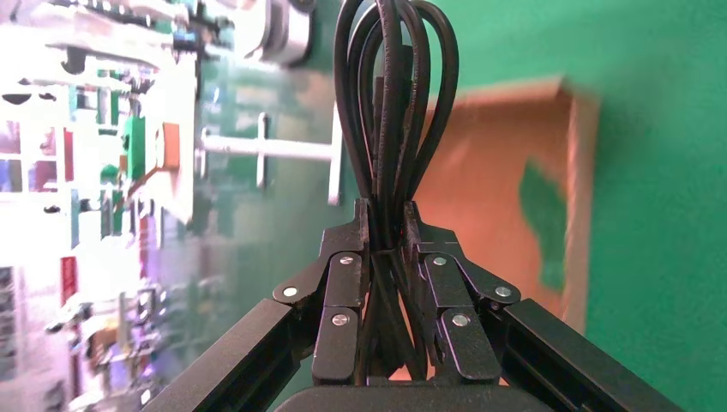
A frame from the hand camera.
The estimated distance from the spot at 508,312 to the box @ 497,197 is 214 mm.
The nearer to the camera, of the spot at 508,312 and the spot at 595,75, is the spot at 508,312.
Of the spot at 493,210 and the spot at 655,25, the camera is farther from the spot at 493,210.
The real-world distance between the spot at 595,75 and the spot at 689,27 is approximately 48 mm.
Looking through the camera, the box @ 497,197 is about 300 mm away.
